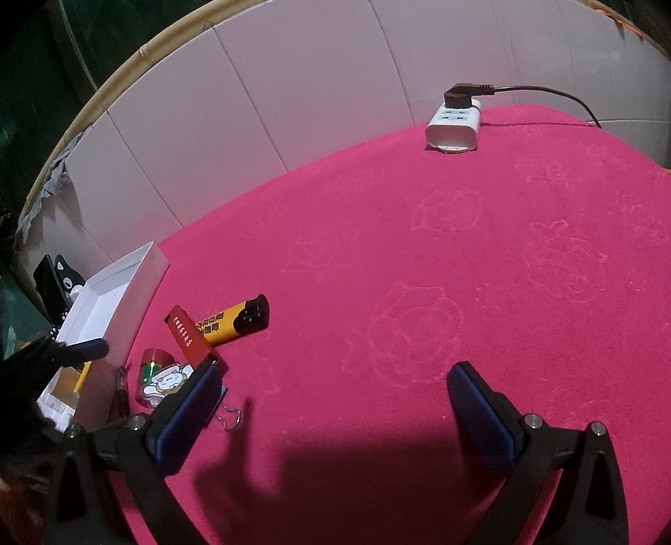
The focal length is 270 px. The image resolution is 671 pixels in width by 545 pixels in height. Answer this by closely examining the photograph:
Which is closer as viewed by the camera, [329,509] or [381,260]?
[329,509]

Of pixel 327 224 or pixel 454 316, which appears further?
pixel 327 224

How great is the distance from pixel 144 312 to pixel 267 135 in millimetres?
272

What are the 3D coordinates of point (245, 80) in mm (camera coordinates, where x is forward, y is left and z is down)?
(268, 114, -247)

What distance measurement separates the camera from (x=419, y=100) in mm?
310

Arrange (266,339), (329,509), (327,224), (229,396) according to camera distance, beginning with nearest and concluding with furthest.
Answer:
(329,509), (229,396), (266,339), (327,224)

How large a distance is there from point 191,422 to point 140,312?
0.244m

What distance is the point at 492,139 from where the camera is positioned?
0.240 m

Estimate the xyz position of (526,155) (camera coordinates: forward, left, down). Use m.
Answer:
(0.200, -0.188, -0.118)

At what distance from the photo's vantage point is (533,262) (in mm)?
130

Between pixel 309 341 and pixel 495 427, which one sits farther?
pixel 309 341

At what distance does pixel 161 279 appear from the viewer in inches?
11.57

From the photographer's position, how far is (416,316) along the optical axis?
0.140m

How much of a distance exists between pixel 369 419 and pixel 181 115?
1.302 ft

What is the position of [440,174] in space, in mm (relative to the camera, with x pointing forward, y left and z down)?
(223, -95, -90)

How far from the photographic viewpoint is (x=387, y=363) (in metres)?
0.128

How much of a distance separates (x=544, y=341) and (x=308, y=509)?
0.137 metres

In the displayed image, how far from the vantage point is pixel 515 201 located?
0.167 m

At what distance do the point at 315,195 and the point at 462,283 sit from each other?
0.608 ft

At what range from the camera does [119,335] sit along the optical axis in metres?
0.209

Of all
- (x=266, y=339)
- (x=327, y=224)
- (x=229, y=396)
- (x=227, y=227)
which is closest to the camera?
(x=229, y=396)

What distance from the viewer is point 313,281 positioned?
18.9 cm

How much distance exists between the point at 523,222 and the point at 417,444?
155 millimetres
